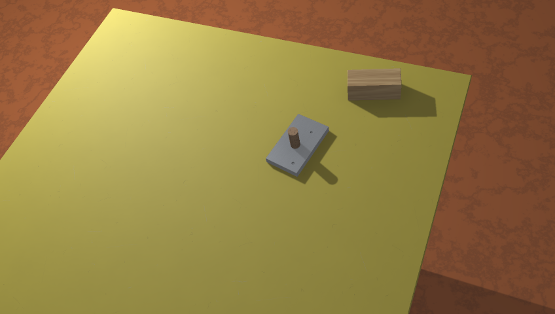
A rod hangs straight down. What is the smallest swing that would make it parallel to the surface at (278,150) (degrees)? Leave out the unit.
90
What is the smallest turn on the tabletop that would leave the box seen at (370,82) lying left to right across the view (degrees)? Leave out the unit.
5
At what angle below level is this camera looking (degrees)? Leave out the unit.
56
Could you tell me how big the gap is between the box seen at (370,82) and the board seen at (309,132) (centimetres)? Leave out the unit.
8.4
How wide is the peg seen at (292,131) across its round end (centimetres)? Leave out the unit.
2.0
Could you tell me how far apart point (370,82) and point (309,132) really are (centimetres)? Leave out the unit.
16.0
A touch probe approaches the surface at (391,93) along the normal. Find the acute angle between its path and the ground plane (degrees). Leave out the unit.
0
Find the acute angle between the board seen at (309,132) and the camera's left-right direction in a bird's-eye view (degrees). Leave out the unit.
57
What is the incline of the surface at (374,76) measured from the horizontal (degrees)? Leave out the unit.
0
